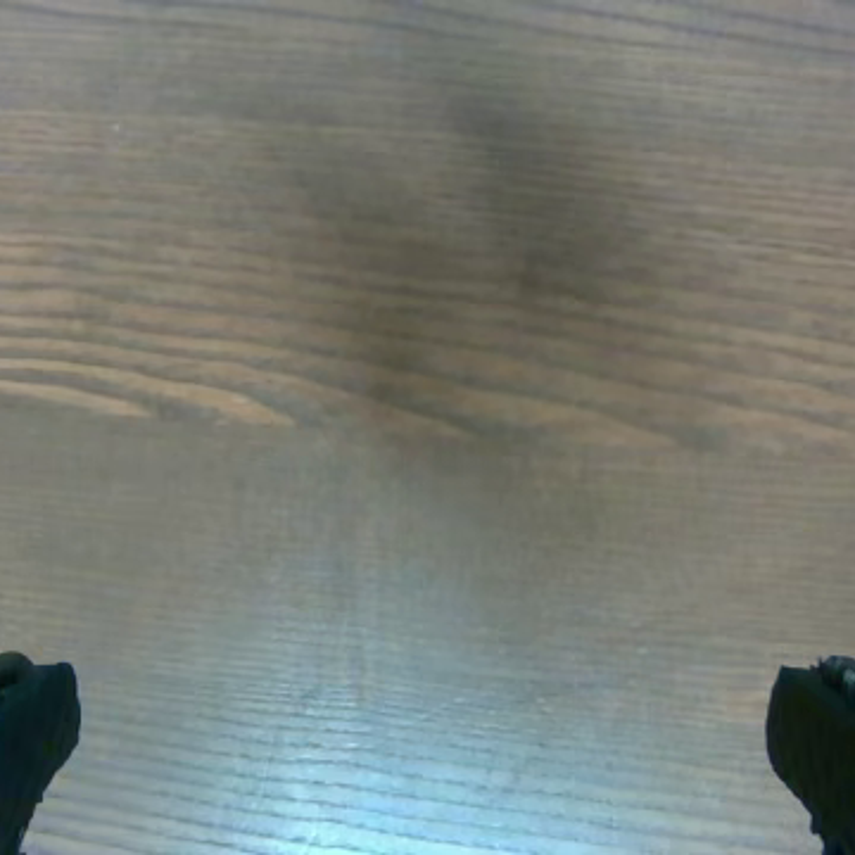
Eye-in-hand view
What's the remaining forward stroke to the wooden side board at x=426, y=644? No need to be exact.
17 cm

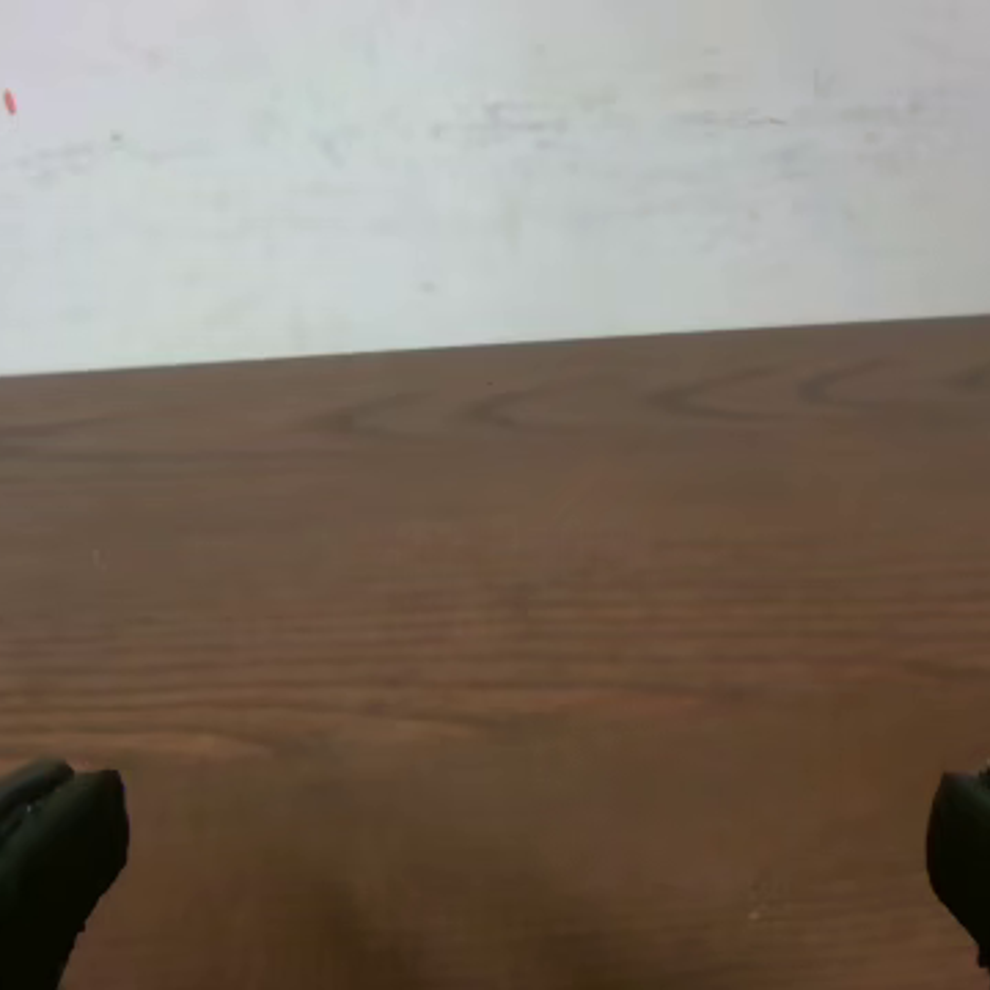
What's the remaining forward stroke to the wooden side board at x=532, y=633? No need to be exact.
23 cm

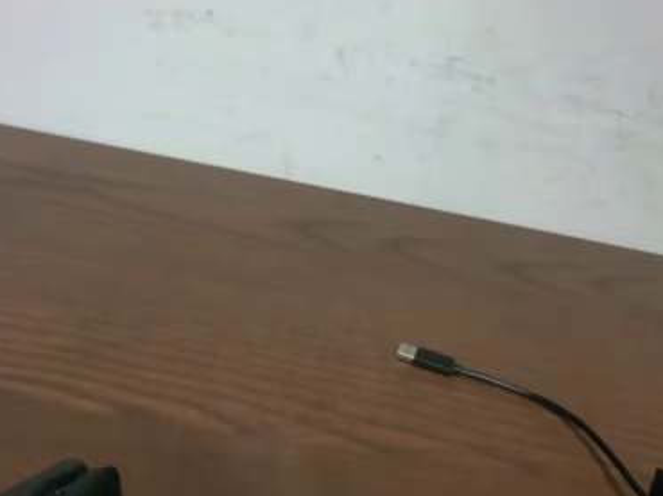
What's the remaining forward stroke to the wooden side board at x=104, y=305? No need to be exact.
26 cm

